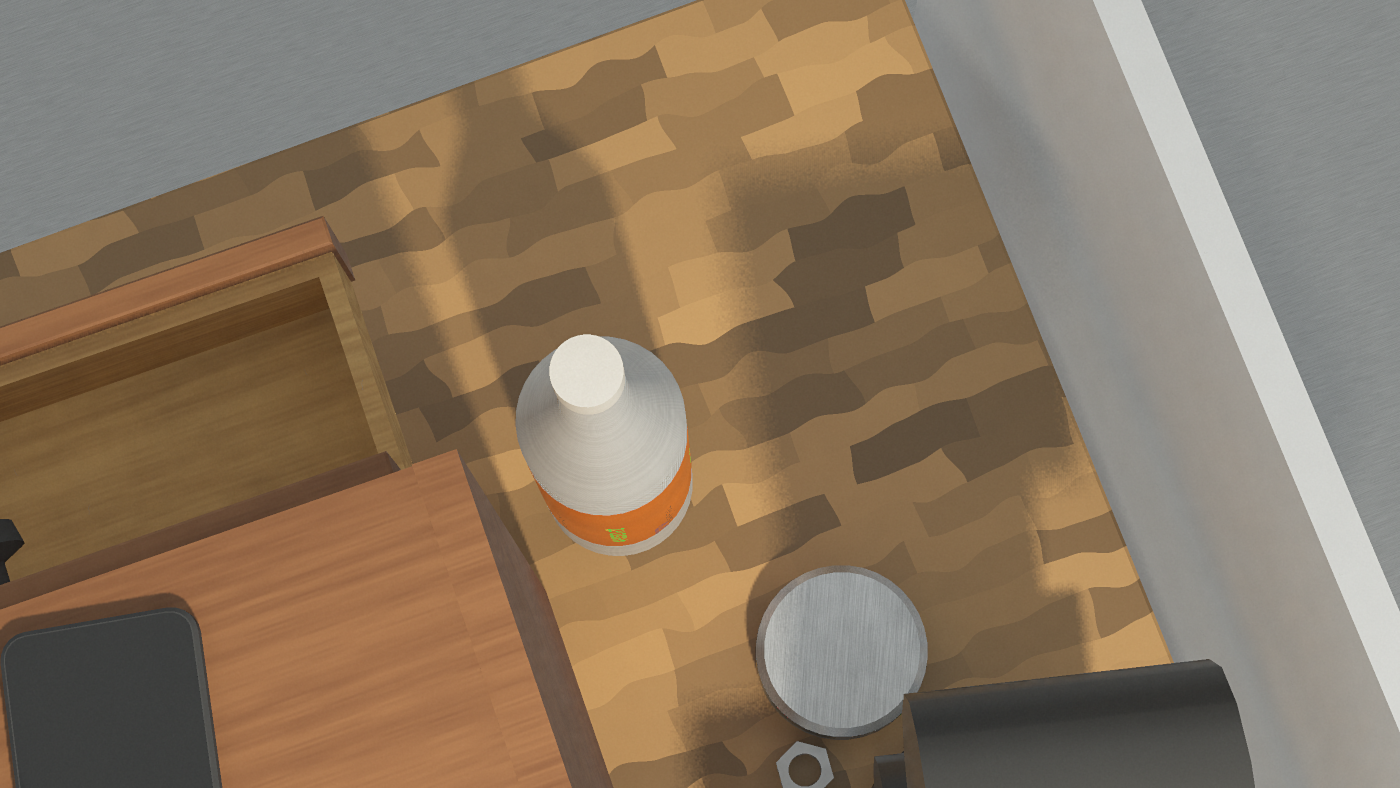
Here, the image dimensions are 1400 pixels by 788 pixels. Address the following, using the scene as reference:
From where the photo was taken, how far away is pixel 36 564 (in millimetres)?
1117

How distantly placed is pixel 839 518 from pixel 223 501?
1.260 feet

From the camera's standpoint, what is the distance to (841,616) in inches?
53.23

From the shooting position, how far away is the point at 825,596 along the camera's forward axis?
1354mm

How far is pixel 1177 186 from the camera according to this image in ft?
3.930

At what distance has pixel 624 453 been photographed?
1.182 metres

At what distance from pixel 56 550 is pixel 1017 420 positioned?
51.6cm

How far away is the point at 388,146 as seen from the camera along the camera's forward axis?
1.435 m

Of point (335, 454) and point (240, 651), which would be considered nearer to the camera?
point (240, 651)

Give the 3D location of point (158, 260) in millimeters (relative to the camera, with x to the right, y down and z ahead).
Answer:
(-282, -70, 1426)

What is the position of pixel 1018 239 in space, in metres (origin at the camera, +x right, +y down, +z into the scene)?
(0.185, -0.090, 1.592)

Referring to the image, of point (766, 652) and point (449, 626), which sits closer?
point (449, 626)

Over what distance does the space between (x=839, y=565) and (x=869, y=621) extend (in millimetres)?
32

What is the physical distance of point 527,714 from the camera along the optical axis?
3.061 ft

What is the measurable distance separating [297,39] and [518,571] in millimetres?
1054

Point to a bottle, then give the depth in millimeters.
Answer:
[607, 443], 1171 millimeters

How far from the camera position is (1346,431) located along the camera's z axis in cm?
202.3

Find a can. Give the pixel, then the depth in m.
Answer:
(840, 652), 1.349 m

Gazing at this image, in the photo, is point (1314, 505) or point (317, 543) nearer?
point (317, 543)
